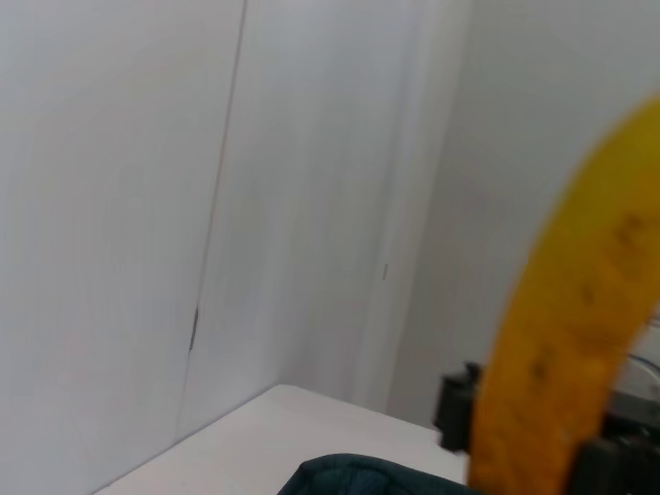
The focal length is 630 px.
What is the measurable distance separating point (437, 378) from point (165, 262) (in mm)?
1202

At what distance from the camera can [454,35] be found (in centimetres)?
139.3

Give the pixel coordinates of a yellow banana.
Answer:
[572,330]

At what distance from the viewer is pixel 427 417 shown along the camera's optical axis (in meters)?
1.63

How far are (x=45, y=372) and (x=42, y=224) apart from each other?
107 millimetres

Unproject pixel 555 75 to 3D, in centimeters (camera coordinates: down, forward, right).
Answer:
(-41.2, 149.4, 54.7)

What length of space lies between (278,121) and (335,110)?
0.17m

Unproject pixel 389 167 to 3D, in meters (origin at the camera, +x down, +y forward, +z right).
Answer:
(-0.149, 1.130, 0.119)

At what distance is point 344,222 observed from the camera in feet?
3.16

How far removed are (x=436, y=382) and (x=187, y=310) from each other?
1144mm

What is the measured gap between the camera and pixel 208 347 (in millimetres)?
648

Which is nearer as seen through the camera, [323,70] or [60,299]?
[60,299]

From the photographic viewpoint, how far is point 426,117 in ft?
4.32

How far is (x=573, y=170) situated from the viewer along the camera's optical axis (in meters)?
1.50

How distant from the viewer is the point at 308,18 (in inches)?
27.01

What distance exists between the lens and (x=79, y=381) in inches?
18.47

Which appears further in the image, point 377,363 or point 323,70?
point 377,363

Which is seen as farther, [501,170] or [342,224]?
[501,170]
